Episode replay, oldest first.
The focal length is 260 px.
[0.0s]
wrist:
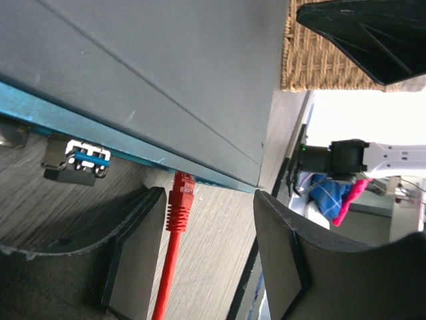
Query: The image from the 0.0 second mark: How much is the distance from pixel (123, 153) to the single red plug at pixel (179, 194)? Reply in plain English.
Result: Estimated: 68mm.
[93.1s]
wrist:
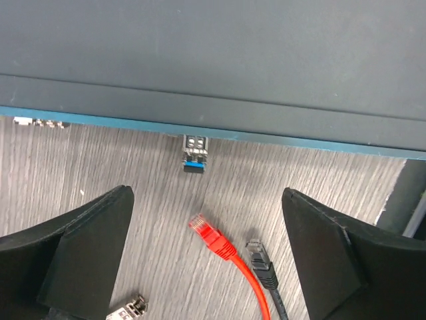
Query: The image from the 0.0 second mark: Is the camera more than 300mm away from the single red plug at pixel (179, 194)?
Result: No
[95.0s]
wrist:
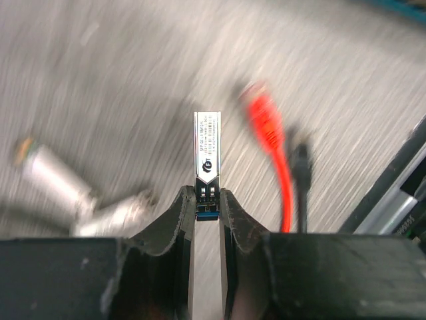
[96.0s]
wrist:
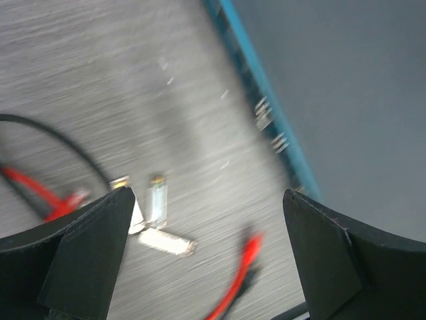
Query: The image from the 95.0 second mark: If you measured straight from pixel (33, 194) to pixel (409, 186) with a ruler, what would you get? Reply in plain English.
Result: It comes to 275mm.
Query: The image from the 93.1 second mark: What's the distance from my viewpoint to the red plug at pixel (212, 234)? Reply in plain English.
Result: Depth: 178mm.
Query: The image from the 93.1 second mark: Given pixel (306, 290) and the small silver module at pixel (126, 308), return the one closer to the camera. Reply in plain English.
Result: That's pixel (306, 290).
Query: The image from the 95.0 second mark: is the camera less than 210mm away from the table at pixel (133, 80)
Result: Yes
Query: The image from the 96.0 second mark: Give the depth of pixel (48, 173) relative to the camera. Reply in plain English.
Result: About 241mm.
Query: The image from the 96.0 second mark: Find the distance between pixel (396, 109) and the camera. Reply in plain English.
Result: 271mm from the camera.
